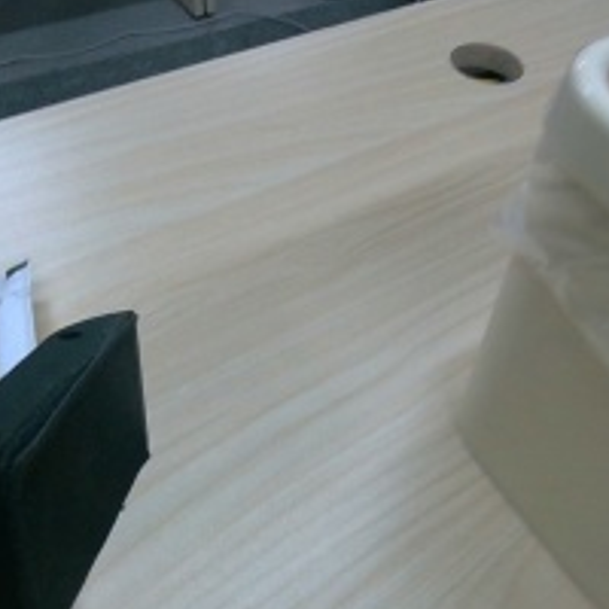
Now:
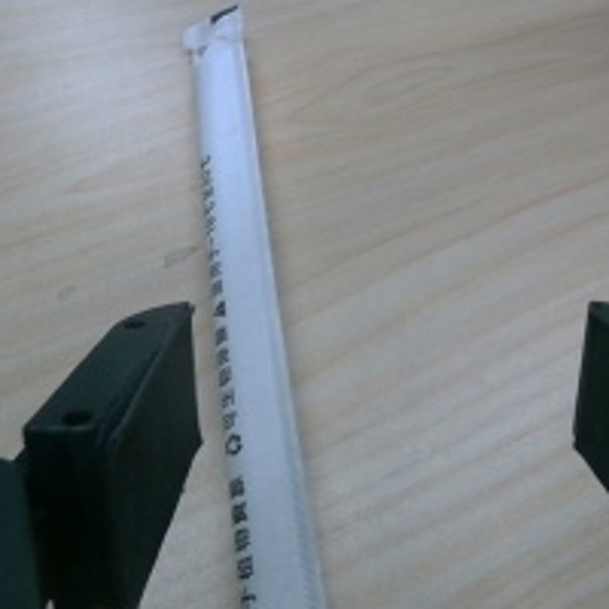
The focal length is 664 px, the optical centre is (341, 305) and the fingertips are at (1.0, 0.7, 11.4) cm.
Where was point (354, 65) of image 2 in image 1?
[131, 297]
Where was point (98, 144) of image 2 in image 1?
out of view
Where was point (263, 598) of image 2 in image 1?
out of view
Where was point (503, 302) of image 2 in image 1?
[241, 499]
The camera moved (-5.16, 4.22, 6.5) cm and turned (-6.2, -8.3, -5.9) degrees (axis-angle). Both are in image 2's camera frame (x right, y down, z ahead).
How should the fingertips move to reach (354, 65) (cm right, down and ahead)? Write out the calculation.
Match in image 1: (131, 297)
Lens distortion: small
With the camera's turn undone = (131, 297) rotated by (6.2, 8.3, 5.9) degrees = (237, 210)
Parallax in y = 210 - 65 = 145 px
Pixels from centre = 210 - 305 = -95 px
Depth = (focal length * move down - pixels from centre * move ahead) / parallax = (664 * 4.22 - (-95) * 6.5) / 145 = (2802.08 - (-617.5)) / 145 = 3419.58 / 145 = 23.6 cm
Right of the camera = (x - centre x) * depth / focal length = (354 - 341) * 23.6 / 664 = 0.5 cm
Down from the camera = (y - centre y) * depth / focal length = (65 - 305) * 23.6 / 664 = -8.5 cm
From the fingertips = (right, down, depth) - fingertips = (0.5, -8.5, 23.6) - (1.0, 0.7, 11.4) = (-0.5, -9.2, 12.2) cm
Between the fingers? no
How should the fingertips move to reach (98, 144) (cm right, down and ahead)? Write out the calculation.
Match in image 1: out of view, so can't triangulate
Depth by eye: about 20.9 cm
Right of the camera = (x - centre x) * depth / focal length = (98 - 341) * 20.9 / 664 = -7.6 cm
Down from the camera = (y - centre y) * depth / focal length = (144 - 305) * 20.9 / 664 = -5.1 cm
From the fingertips = (right, down, depth) - fingertips = (-7.6, -5.1, 20.9) - (1.0, 0.7, 11.4) = (-8.6, -5.8, 9.5) cm
Between the fingers? no
